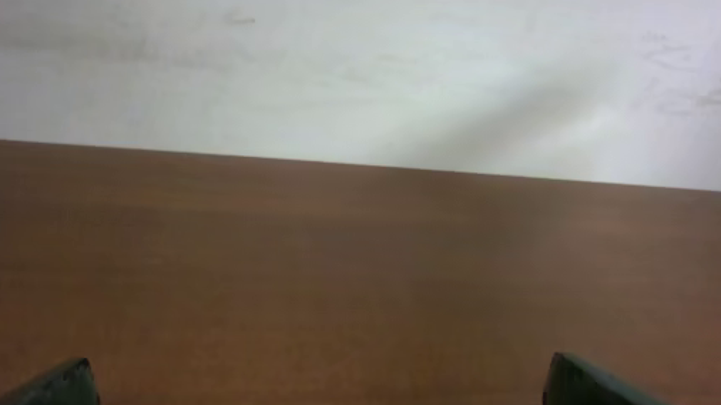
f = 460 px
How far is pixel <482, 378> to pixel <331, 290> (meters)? 0.137
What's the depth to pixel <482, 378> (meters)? 0.331
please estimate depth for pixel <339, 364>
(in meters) 0.321
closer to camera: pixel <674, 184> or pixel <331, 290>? pixel <331, 290>
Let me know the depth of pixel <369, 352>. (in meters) 0.336
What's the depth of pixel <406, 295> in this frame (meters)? 0.404
